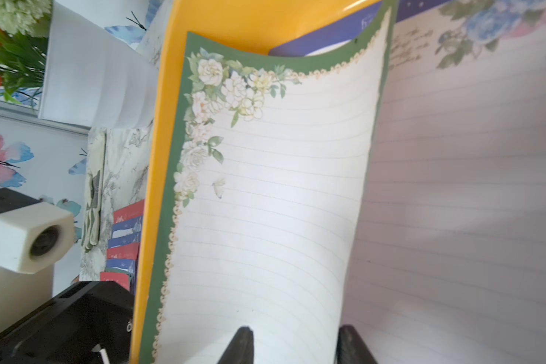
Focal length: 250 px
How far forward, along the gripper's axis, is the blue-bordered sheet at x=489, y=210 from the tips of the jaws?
Still 2 centimetres.

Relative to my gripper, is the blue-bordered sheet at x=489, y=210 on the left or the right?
I'd say right.

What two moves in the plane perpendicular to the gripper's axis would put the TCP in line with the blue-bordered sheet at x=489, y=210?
Move 7 centimetres right and 4 centimetres up.

